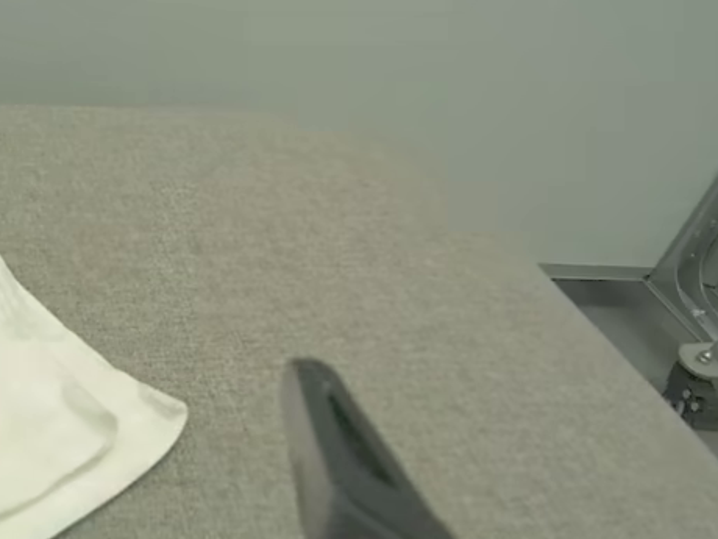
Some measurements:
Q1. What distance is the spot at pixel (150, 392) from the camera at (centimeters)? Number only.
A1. 19.6

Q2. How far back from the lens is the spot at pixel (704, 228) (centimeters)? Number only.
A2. 94.3

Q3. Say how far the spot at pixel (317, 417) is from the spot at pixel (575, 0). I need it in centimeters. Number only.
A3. 72.4

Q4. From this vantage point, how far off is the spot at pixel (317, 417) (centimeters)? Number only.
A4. 9.7

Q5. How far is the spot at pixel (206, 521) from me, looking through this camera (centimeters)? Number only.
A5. 17.9

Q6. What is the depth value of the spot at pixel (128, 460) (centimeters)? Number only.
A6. 18.0

